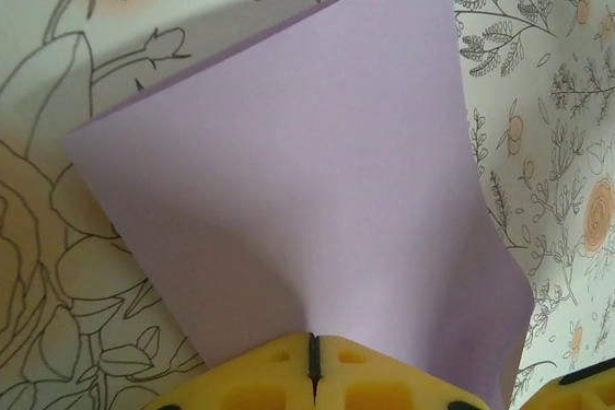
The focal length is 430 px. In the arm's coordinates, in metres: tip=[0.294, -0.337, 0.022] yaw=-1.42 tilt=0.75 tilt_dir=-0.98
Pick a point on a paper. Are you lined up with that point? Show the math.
Paper: at (291, 191)
Where the gripper would land, going straight down: (298, 347)
Gap right in the picture ≈ -0.002 m
Gap up in the picture ≈ 0.037 m
Picture right, in the arm's axes = (cos(yaw), sin(yaw)) = (cos(-1.42), sin(-1.42)) = (0.150, -0.989)
Picture up, in the arm's axes = (-sin(yaw), cos(yaw)) = (0.989, 0.150)
Move = gap right · picture right + gap up · picture up = -0.002 · (0.150, -0.989) + 0.037 · (0.989, 0.150) = (0.036, 0.008) m
Target = tip + move = (0.294, -0.337) + (0.036, 0.008) = (0.330, -0.329) m
Distance to move = √(0.036² + 0.008²) = 0.037 m
Lined up (within 0.02 m)? 0.037 ≥ 0.02, so no
